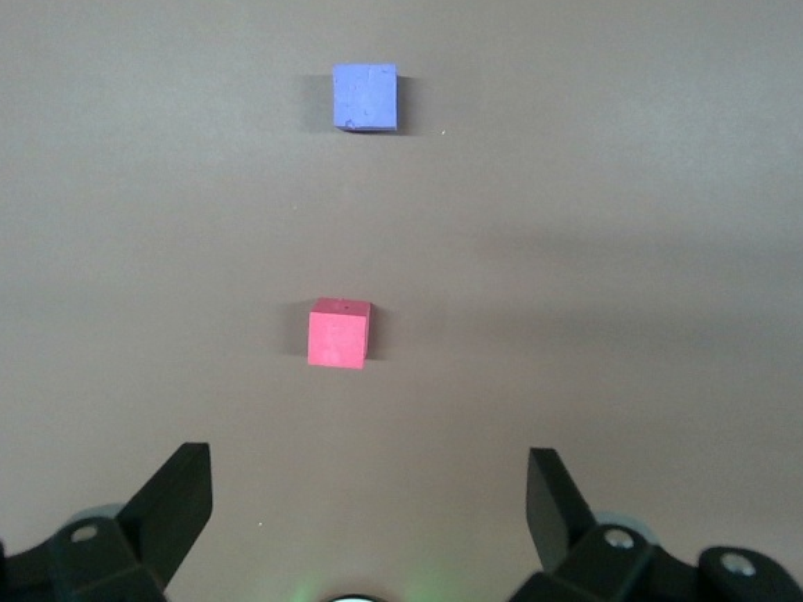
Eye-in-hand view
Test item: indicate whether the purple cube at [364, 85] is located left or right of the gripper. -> Left.
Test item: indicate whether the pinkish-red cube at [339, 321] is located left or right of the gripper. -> Left.
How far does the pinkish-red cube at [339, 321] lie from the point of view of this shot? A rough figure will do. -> 0.57 m.
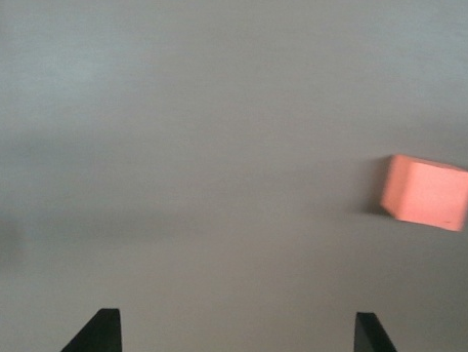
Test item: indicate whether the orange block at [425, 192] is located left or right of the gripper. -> Right.
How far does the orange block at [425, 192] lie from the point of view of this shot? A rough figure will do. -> 0.38 m.
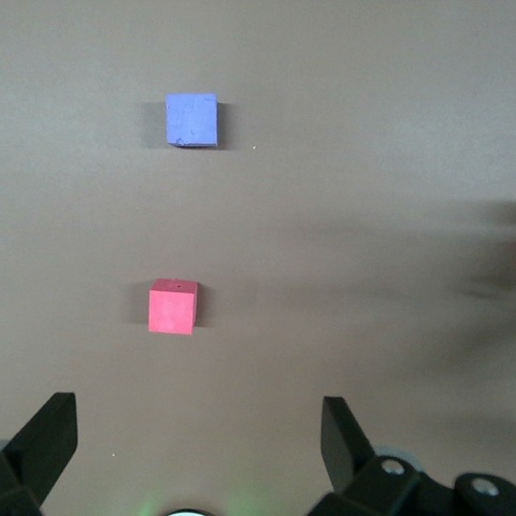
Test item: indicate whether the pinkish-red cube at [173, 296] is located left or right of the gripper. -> Left.
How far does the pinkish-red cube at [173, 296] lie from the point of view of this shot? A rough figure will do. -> 0.56 m.
